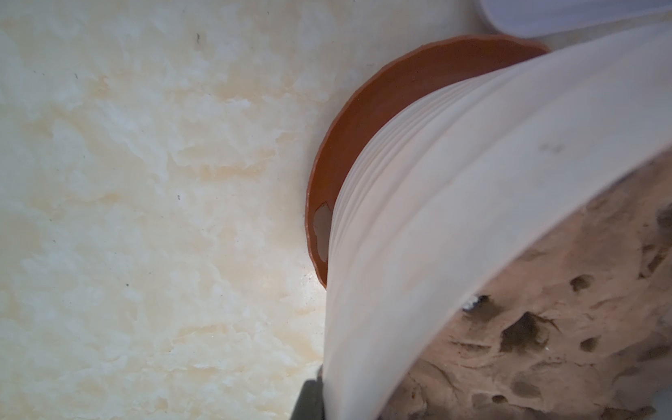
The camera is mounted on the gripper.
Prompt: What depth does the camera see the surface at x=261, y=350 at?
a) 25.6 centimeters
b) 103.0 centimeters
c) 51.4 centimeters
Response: a

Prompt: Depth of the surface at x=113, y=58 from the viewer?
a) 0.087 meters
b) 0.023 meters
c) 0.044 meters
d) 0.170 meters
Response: d

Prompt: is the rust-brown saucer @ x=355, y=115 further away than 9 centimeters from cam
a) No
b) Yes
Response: b

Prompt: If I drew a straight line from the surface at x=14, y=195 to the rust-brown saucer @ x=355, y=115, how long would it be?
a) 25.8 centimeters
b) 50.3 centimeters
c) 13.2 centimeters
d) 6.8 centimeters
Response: a

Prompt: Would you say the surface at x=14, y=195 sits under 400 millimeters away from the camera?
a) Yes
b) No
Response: a

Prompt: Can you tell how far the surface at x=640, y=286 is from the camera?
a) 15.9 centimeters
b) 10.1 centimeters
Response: b

